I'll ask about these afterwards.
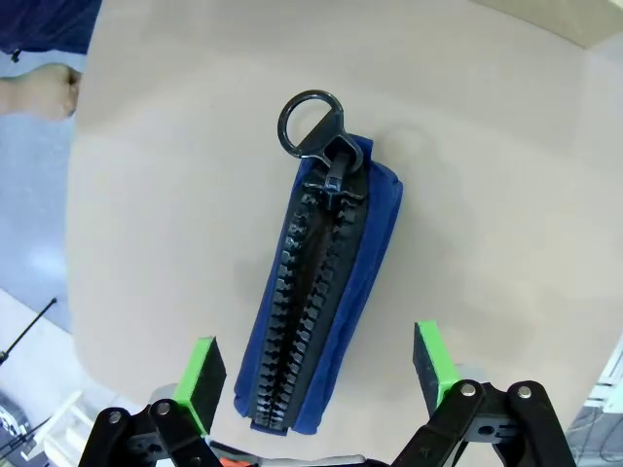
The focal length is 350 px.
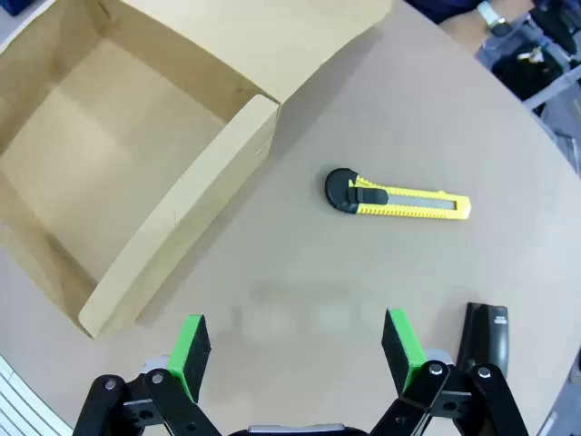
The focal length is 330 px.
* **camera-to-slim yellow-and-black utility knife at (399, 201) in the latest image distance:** 0.281 meters
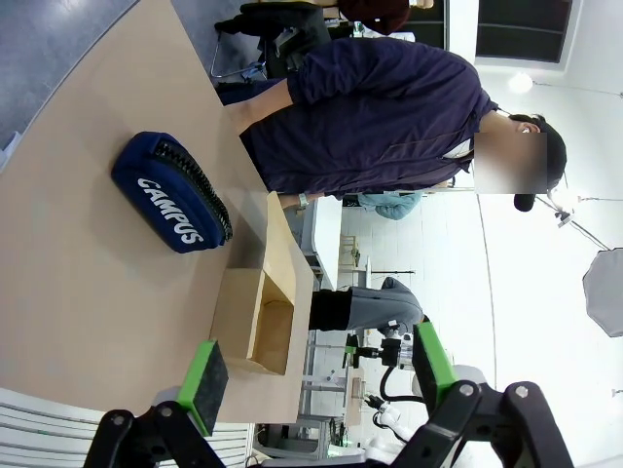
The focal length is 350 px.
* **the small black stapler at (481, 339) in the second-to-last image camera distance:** 0.253 meters
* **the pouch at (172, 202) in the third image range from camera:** 0.435 meters
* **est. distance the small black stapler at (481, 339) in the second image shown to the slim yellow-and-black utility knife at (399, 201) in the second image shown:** 0.150 meters
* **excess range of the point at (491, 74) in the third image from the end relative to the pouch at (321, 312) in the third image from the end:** 0.038 meters
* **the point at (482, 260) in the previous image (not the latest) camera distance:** 0.294 meters
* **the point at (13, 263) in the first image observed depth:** 1.588 meters
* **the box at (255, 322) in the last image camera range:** 0.646 meters
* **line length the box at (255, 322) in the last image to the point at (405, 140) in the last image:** 0.560 meters
